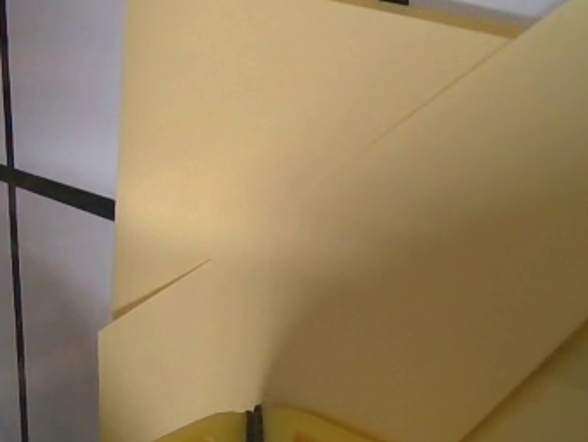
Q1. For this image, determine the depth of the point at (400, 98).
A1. Depth: 7.1 centimeters.

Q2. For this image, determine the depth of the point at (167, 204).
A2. Depth: 10.1 centimeters.

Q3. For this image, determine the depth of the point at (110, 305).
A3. Depth: 12.6 centimeters.

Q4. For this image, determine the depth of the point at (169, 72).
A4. Depth: 9.5 centimeters.

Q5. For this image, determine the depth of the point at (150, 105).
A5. Depth: 10.0 centimeters.

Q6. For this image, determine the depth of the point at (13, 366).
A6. Depth: 16.2 centimeters.

